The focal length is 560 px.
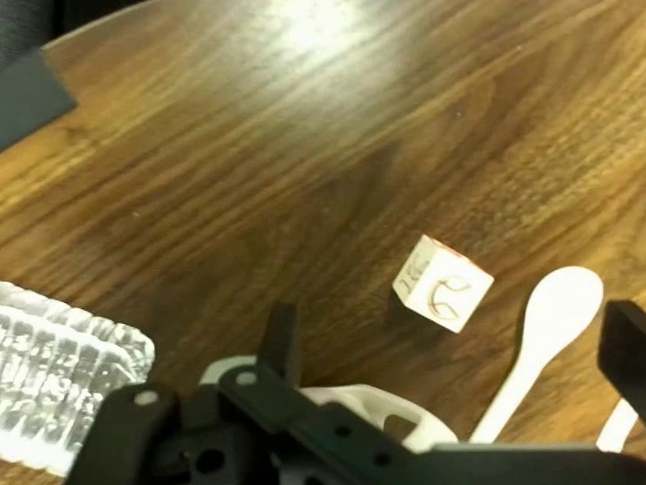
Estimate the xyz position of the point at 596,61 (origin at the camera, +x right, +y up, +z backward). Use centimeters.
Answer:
(12.7, 8.4, -25.8)

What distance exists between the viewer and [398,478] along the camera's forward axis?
0.079m

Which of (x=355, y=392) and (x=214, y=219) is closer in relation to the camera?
(x=214, y=219)

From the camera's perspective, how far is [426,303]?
252 mm

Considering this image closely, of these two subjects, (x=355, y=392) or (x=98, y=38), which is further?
(x=355, y=392)

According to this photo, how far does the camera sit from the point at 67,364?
0.229m

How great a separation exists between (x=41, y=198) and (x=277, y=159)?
0.104 meters

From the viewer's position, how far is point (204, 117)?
24.9 cm

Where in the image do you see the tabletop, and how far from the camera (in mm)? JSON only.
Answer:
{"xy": [221, 162], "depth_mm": 255}

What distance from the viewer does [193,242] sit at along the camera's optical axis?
26.3 cm

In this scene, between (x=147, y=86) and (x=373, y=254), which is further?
(x=373, y=254)

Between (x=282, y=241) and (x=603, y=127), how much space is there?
0.164 metres

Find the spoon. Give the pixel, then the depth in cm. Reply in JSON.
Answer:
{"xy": [542, 341], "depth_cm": 29.0}

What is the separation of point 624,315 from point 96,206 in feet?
0.703

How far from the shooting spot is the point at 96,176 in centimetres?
25.2

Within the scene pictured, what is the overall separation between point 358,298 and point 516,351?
0.301ft

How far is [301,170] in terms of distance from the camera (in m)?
0.259

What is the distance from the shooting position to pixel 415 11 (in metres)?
0.246

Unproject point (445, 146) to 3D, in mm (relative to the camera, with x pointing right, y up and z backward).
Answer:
(58, 45, -262)

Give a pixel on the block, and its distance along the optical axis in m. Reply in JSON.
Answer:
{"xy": [441, 285], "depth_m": 0.250}
